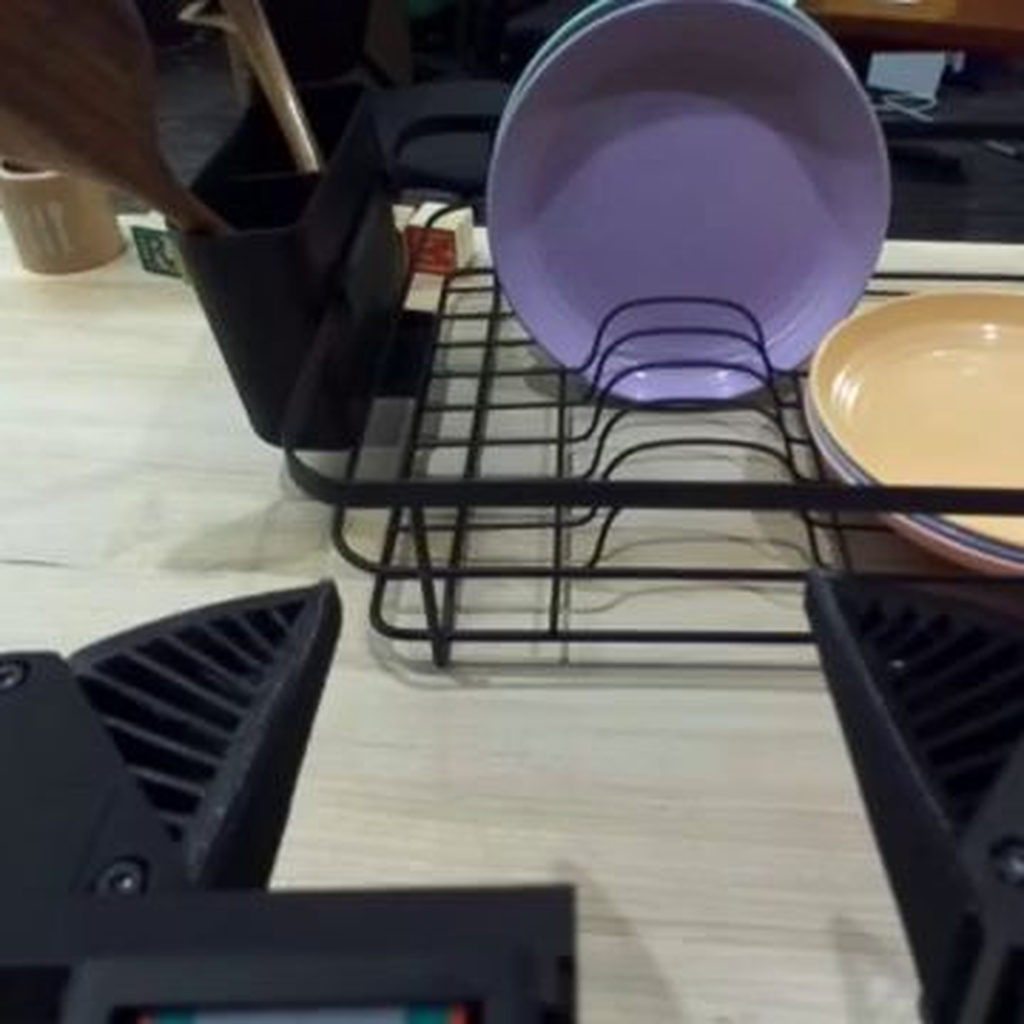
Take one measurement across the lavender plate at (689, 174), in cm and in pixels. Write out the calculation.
Real span ≈ 17.5 cm
Edge pixels: (490, 200), (888, 200)
Span in pixels = 888 − 490 = 398 px
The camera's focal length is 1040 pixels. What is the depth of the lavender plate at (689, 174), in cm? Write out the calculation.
Depth = focal length × real span ÷ span in pixels = 1040 × 17.5 ÷ 398 = 45.7 cm
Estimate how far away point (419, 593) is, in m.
0.403
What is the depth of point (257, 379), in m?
0.396
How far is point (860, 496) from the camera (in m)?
0.303
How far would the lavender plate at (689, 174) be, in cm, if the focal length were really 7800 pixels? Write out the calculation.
Depth = focal length × real span ÷ span in pixels = 7800 × 17.5 ÷ 398 = 343.0 cm
